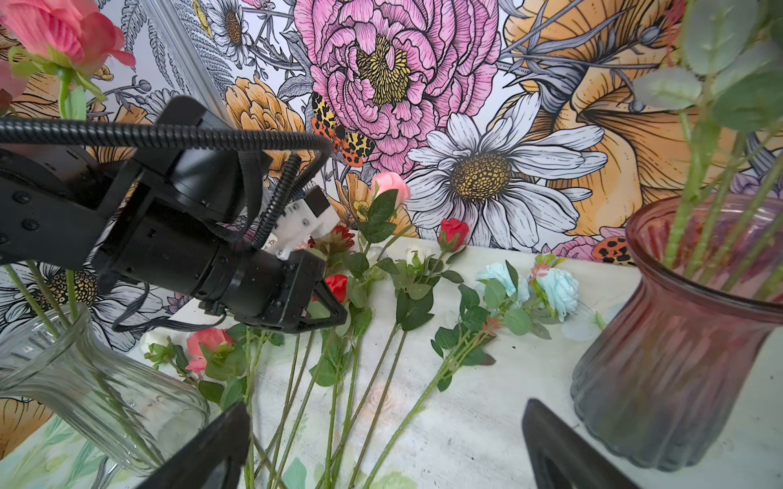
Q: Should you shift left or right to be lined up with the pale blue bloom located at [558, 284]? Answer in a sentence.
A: With the gripper as reference, the pale blue bloom located at [558, 284] sits to the right.
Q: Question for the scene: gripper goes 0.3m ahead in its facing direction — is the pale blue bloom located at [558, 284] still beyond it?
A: No
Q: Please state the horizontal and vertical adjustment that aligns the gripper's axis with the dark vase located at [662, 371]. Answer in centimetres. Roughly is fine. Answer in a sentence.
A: It's 20cm to the right and 7cm down in the gripper's frame.
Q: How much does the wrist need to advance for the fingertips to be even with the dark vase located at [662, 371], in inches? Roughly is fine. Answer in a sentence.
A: Ignoring sideways offset, the dark vase located at [662, 371] is ahead of the fingertips along the gripper's pointing direction by 3in.
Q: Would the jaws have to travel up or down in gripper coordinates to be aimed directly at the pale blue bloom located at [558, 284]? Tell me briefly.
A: You'd move down.
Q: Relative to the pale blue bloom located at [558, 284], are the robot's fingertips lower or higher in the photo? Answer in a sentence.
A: The robot's fingertips are lower in the photo.
